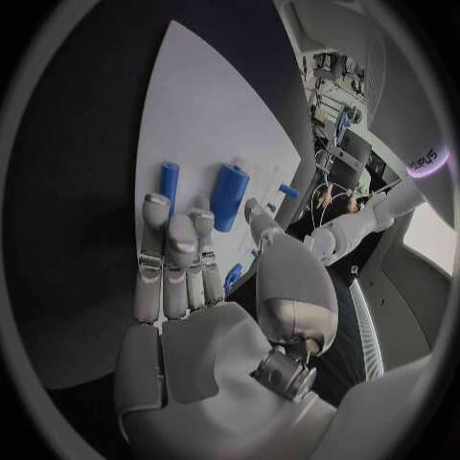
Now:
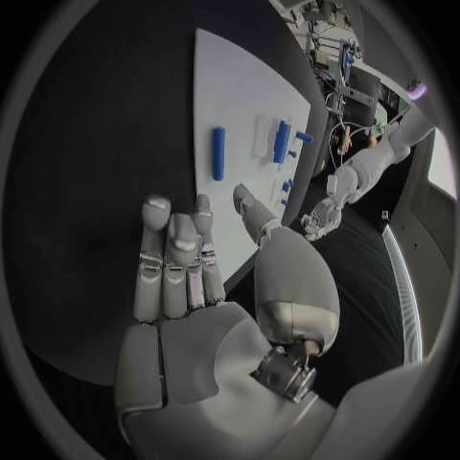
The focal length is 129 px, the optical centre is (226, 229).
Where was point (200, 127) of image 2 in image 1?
[150, 157]
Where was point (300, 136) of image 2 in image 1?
[283, 189]
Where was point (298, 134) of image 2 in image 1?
[282, 187]
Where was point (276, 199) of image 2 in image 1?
[247, 248]
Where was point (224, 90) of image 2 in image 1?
[196, 114]
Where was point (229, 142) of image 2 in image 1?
[191, 183]
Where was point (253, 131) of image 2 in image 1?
hidden
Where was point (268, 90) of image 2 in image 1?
[258, 130]
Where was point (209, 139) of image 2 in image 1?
[161, 175]
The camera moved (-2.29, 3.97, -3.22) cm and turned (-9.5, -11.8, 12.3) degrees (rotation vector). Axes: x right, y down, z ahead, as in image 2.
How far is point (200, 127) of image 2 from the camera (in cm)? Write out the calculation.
In image 1: (150, 157)
Lens distortion: too large to triangulate
Estimated depth: about 11.9 cm
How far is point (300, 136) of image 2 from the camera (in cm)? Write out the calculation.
In image 1: (283, 189)
Lens distortion: too large to triangulate
Estimated depth: about 24.9 cm
